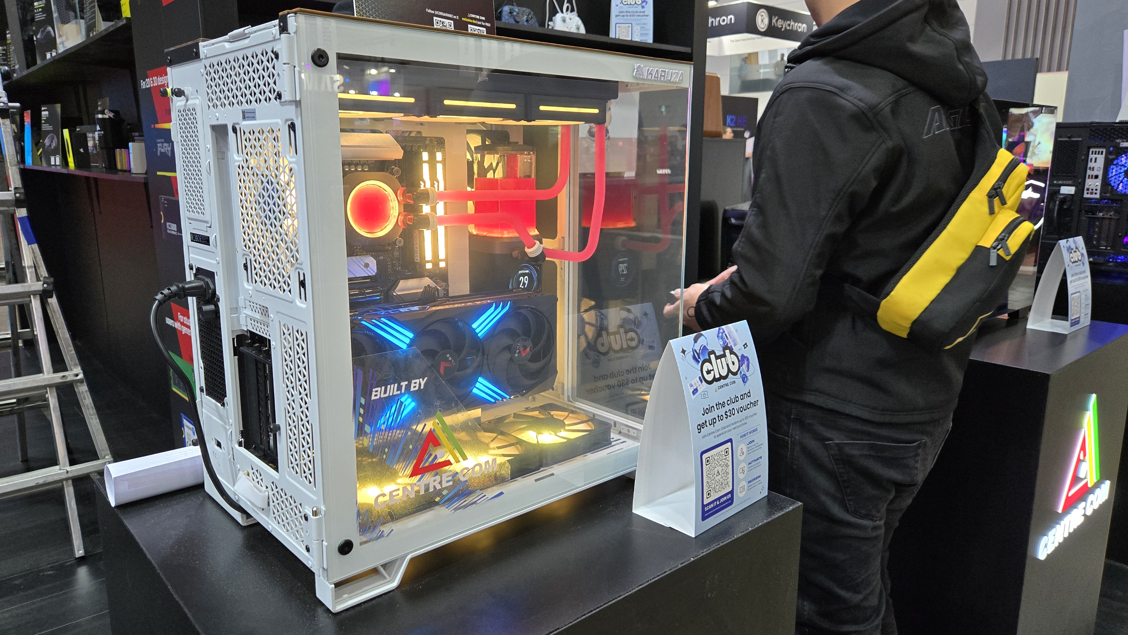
Q1. Would you say the graphics card near (469, 343) sits under 42 centimetres away from the camera? Format: JSON
A1. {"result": false}

Q2. What's the depth of the tempered glass side panel near (486, 225) in this frame? Give it in cm. Format: JSON
A2. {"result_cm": 94.6}

Q3. If I'm looking through this camera, how far away is the rolled white paper near (154, 475)? Give it in cm. Format: JSON
A3. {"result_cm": 89.2}

